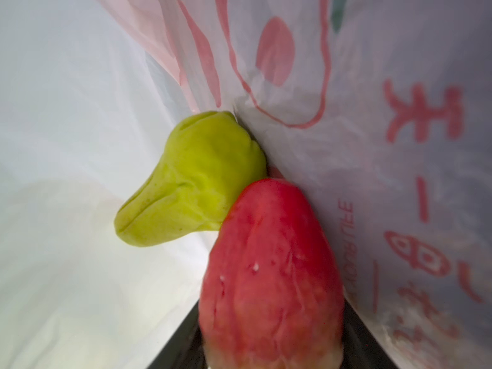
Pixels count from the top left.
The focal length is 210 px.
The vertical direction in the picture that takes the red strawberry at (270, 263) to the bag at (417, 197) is up.
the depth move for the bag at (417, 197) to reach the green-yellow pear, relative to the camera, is farther
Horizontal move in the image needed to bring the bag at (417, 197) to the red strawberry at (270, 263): left.
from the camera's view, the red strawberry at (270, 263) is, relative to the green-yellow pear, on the right.
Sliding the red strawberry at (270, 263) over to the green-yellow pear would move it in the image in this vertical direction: up.
